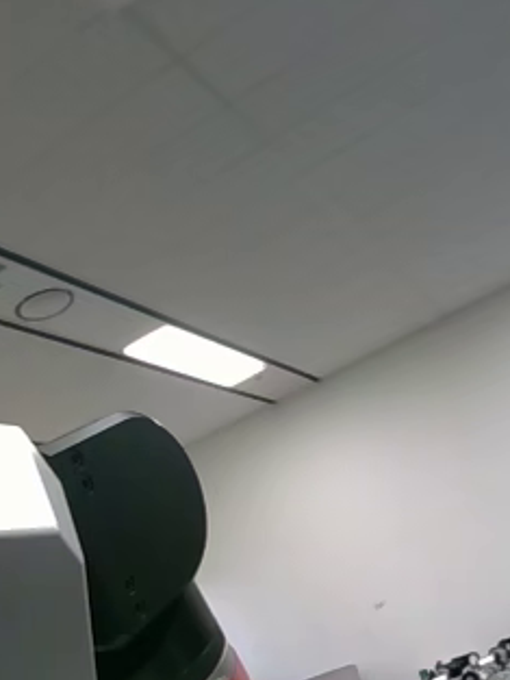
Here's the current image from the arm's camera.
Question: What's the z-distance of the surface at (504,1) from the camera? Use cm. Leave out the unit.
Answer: 276

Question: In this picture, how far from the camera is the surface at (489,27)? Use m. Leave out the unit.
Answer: 2.84

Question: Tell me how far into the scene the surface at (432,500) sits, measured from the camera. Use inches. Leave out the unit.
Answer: 193

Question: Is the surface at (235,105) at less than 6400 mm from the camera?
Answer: Yes.

